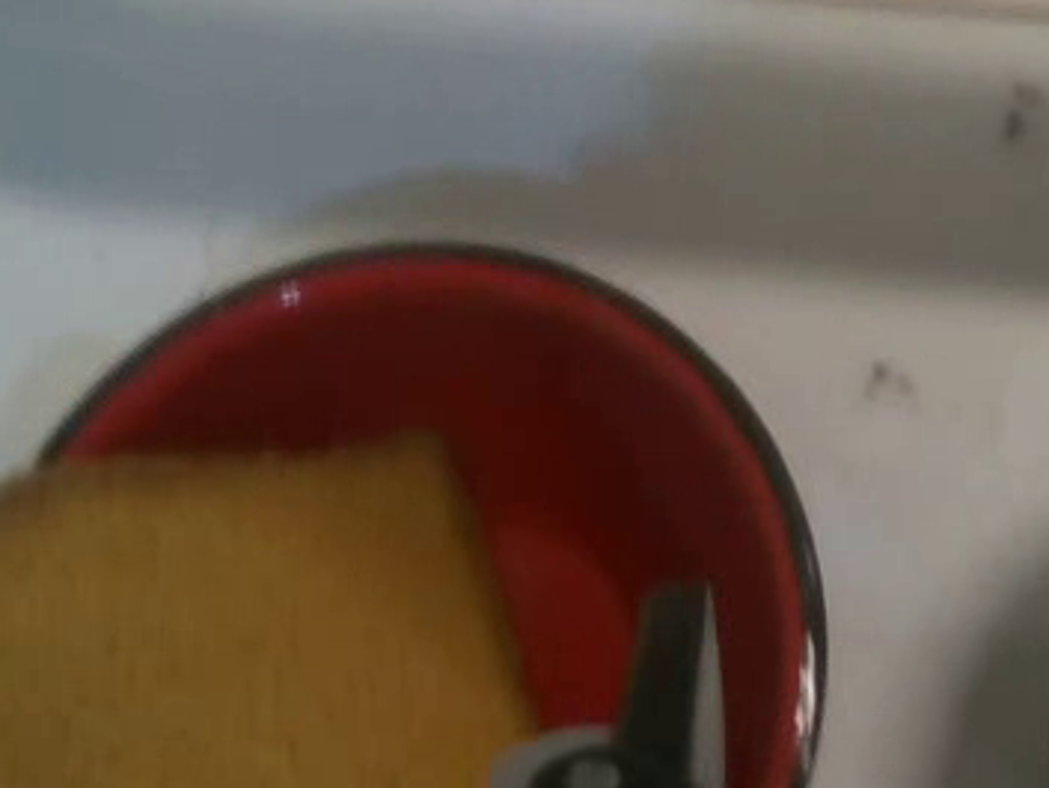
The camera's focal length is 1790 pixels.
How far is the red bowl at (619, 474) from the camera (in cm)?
33.6
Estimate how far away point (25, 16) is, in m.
0.429
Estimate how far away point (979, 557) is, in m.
0.388
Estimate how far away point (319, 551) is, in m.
0.335
